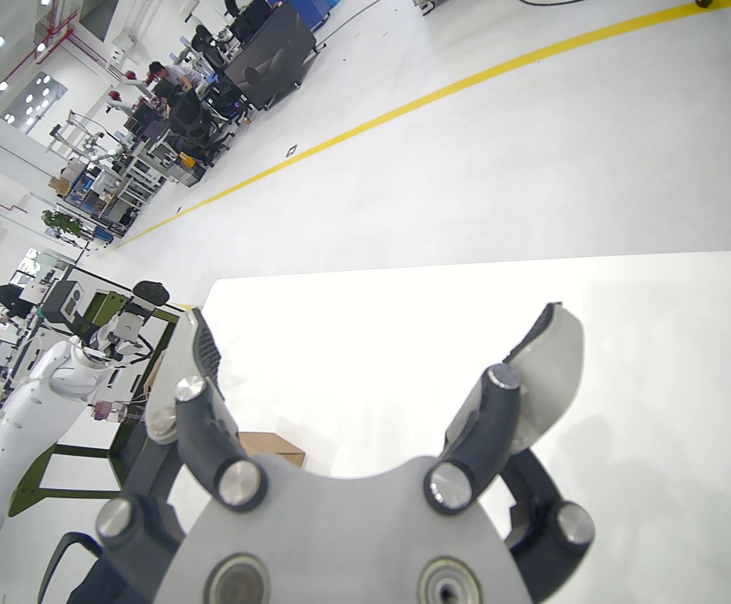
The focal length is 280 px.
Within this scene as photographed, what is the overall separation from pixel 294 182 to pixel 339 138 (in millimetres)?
486

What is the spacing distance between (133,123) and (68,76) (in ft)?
10.78

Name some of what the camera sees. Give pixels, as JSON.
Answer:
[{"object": "carton", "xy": [271, 448]}]

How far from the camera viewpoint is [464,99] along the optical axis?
1.44 m

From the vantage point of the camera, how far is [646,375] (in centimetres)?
23.3

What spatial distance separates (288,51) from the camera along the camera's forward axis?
260.7 centimetres

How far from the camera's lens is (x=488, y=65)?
1.43 metres

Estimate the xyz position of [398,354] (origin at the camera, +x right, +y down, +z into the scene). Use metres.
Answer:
(0.043, 0.070, 0.383)

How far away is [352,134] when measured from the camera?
1.96 m

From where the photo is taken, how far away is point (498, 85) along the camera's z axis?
1.33m

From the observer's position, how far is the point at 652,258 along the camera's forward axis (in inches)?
10.09

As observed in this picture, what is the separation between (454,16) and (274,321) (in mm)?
2680

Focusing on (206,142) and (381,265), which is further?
(206,142)

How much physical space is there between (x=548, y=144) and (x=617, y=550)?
1.31 meters

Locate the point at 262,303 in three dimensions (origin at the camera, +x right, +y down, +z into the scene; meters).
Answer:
(-0.233, 0.001, 0.614)

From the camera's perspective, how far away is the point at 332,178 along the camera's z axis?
1.87m

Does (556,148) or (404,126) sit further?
(404,126)
